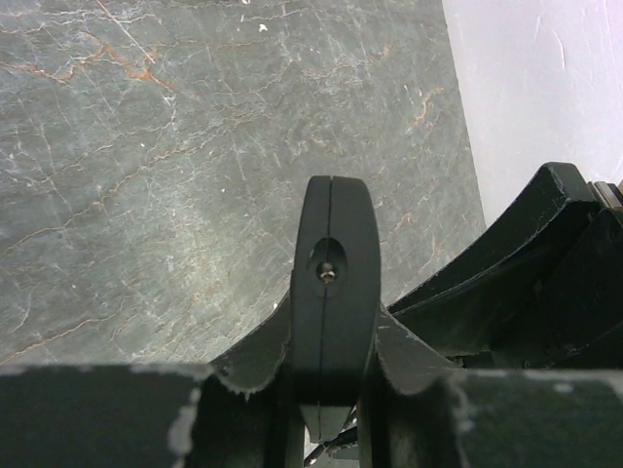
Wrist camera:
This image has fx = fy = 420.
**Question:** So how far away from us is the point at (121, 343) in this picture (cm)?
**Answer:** roughly 23.7 centimetres

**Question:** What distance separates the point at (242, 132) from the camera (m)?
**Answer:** roughly 0.325 metres

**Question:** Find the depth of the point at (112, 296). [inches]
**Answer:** roughly 9.3 inches

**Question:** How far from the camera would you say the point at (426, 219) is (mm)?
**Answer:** roughly 562 millimetres

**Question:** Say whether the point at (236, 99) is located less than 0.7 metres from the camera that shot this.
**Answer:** yep

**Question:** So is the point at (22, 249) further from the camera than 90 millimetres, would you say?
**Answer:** yep

